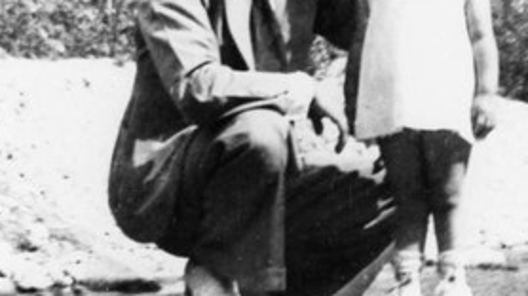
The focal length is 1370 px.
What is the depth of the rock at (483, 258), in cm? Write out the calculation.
Endpoints: (464, 257), (507, 257)
Physical size ≈ 31.7 cm
Size in the image = 507 − 464 = 43 px
Distance = focal length × physical size ÷ size in the image = 1370 × 31.7 ÷ 43 = 1010.0 cm
